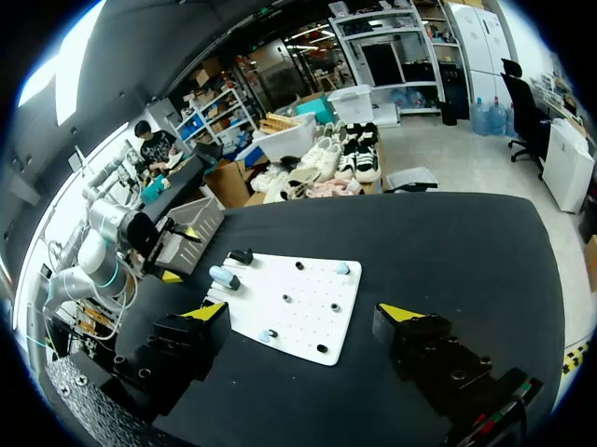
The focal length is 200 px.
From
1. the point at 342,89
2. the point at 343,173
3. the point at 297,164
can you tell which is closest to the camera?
the point at 343,173

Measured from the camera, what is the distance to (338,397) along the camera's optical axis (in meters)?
0.178

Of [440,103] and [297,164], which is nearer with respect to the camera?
[297,164]

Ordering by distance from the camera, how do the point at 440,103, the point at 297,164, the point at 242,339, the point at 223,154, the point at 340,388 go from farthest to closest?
1. the point at 223,154
2. the point at 440,103
3. the point at 297,164
4. the point at 242,339
5. the point at 340,388

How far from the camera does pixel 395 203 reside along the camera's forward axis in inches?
13.70

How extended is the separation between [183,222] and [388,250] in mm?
764

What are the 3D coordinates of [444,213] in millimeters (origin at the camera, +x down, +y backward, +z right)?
(-36, -284, 253)

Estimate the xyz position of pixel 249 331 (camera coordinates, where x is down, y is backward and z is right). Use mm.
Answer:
(158, -283, -86)

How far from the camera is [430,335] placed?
0.056 metres

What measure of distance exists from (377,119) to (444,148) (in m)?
1.062

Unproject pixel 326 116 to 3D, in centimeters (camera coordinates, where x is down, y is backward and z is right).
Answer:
(-83.8, -122.3, 17.3)

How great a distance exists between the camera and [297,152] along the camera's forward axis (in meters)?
1.216

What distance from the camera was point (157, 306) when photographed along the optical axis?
43.9cm

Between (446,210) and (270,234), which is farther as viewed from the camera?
(270,234)

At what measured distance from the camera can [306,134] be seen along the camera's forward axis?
1120 mm

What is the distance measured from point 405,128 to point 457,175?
1221mm

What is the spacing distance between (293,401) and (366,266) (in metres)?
0.228

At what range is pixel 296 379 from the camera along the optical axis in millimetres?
214

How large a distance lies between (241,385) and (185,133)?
5423mm

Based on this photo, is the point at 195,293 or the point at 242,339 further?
the point at 195,293

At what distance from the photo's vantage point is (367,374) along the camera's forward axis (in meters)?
0.186

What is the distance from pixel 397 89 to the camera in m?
2.036

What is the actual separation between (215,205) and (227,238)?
4.92 inches
